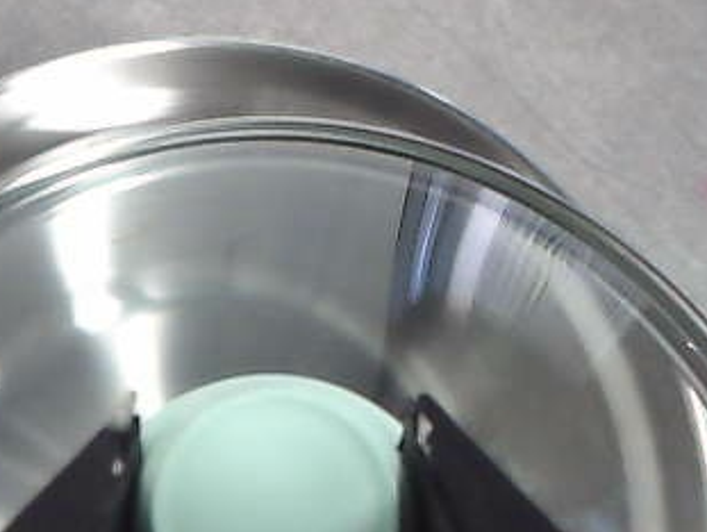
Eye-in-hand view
Can you see whether point (308, 173) or point (560, 176) is farther from the camera? Reply in plain English.

I think point (560, 176).

Estimate how far from the lens point (523, 248) is. In cm, please. Reply in plain English.

Around 18.5 centimeters.

I wonder if point (664, 396) is further away from the camera than point (301, 412).

yes

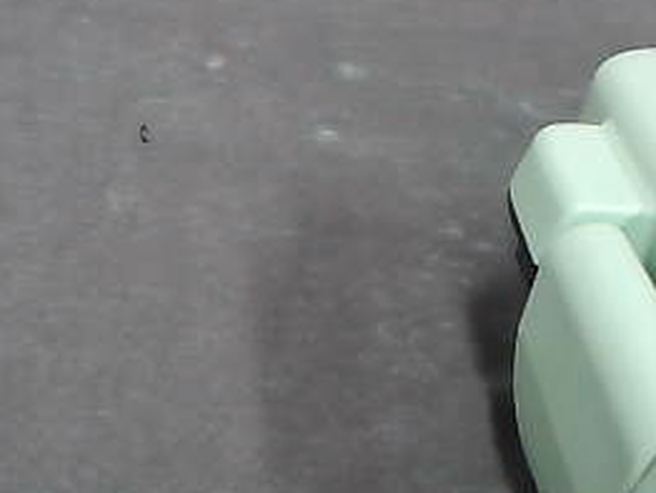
Can you see whether point (118, 416) or point (46, 143) is farther from the camera? Reply in plain English.

I think point (46, 143).

Estimate how far from the lens point (549, 81) is. In cm, please. Reply in plain English.

Around 54.9 centimeters.

I wonder if point (291, 429) is further away from the camera than point (369, 18).

no

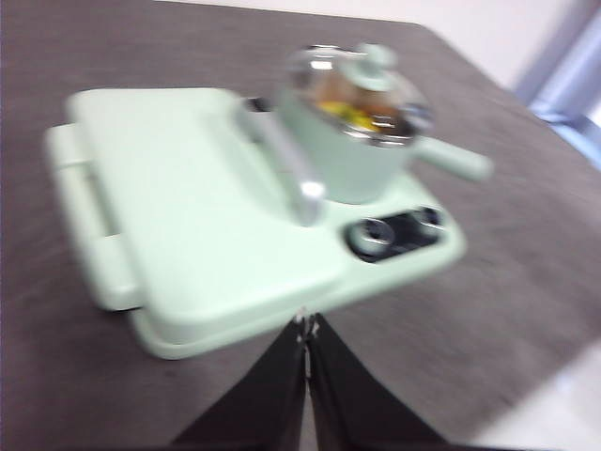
Can you see whether point (173, 128) or point (551, 295) is farther from the camera? Reply in plain English.

I think point (551, 295).

Estimate how far from the lens point (389, 147) is. In cm, please. Reply in plain English.

Around 39.8 centimeters.

I wonder if point (151, 347) is further away from the camera than point (444, 241).

no

